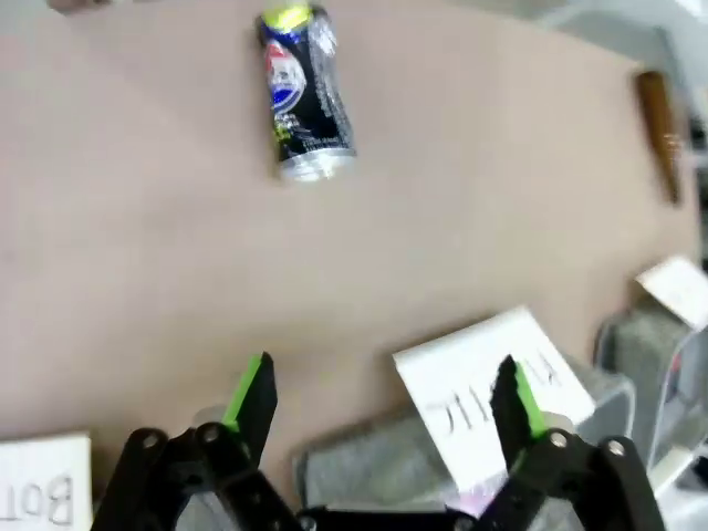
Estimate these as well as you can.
**What's the depth of the can at <304, 93> in this frame? Use m.**
around 0.227m

**I'd like the distance from the camera to the spot at pixel <133, 349>. Use m.**
around 0.237m

**Depth comparison between the spot at pixel <310, 70> and the spot at pixel <556, 48>: which is farther?**
the spot at pixel <556, 48>

**How much distance lies between the spot at pixel <687, 294> and the can at <304, 93>, point to point? Use m.**
around 0.478m

**camera to the spot at pixel <104, 181> distance pls
Use m.**
around 0.224m

**So how far away from us is the spot at pixel <29, 260> in this picture? Use m.**
around 0.207m

**Find which of the spot at pixel <300, 221> and the spot at pixel <687, 294> lies farther from the camera.**
the spot at pixel <687, 294>

**Measure the spot at pixel <556, 48> to the spot at pixel <133, 349>, straight line. Use m.**
around 0.501m

